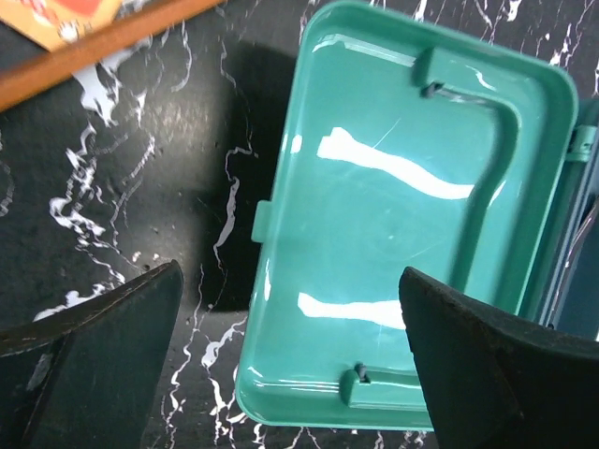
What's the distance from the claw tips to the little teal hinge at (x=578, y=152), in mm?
173 mm
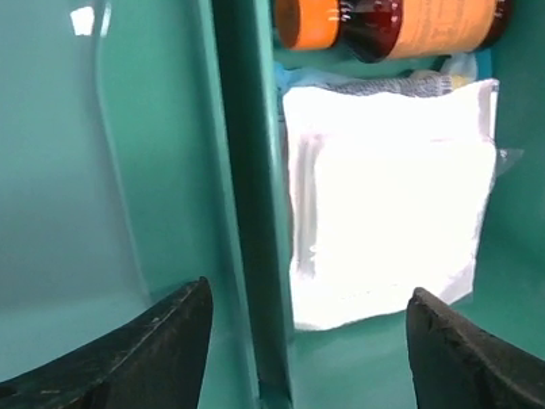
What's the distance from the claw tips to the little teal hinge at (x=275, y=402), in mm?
38 mm
